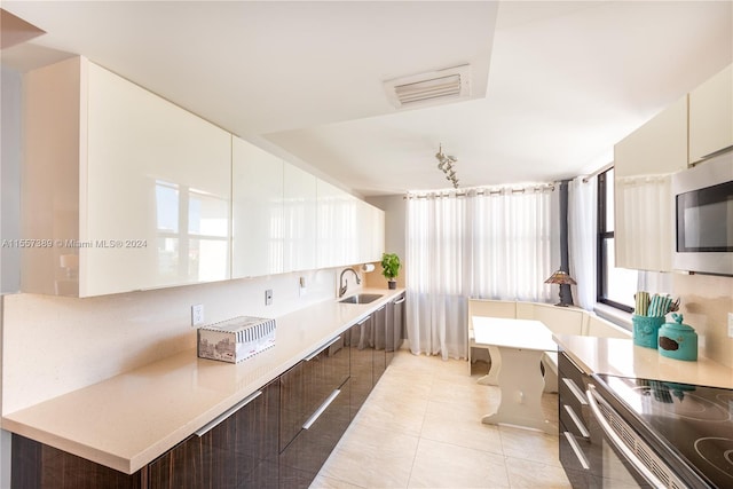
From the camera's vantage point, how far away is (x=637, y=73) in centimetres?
141

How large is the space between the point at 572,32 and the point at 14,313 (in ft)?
7.59

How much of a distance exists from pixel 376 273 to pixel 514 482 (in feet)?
9.68

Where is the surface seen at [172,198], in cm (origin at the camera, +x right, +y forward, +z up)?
(-80, 118, 19)

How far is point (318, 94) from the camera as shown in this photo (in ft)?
4.19

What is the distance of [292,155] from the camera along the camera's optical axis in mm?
2623

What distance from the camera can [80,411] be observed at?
99cm

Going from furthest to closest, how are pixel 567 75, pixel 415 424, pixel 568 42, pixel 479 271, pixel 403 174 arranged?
pixel 479 271, pixel 403 174, pixel 415 424, pixel 567 75, pixel 568 42

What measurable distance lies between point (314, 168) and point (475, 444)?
2836mm

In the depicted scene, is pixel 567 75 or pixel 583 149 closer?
pixel 567 75

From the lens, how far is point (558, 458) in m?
2.03

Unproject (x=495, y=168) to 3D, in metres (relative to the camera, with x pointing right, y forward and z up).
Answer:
(1.35, 3.00, 0.79)

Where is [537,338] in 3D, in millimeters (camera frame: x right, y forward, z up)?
(1453, 2428, -797)

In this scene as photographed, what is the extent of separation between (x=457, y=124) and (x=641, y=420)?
1770 mm

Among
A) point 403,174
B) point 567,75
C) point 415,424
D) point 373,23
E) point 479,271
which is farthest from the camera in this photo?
point 479,271

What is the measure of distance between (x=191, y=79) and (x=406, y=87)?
2.84ft

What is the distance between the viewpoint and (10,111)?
1007mm

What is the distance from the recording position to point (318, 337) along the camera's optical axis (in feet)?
6.01

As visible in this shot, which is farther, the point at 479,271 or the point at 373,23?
the point at 479,271

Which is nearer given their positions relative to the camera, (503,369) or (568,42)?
(568,42)

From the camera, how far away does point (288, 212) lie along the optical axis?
1946 millimetres

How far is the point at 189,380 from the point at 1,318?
0.64 metres

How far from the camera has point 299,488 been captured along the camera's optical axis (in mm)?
1562
